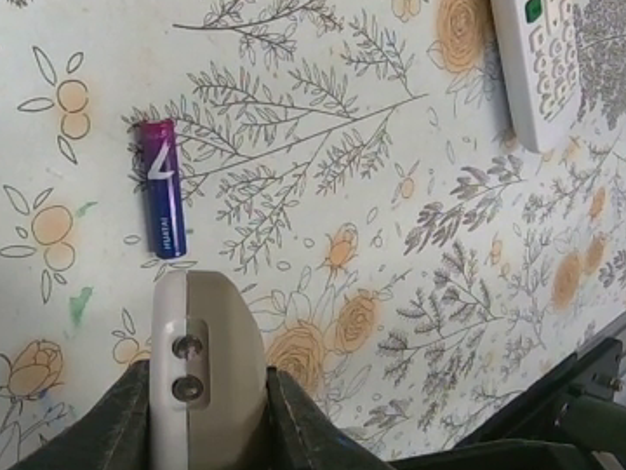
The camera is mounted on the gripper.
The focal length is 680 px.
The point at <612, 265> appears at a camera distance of 52.9 centimetres.
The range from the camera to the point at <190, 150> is 22.2 centimetres.
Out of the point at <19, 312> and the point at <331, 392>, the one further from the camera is the point at <331, 392>.
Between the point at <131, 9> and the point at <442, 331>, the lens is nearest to the point at <131, 9>.
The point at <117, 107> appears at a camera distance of 19.9 centimetres.
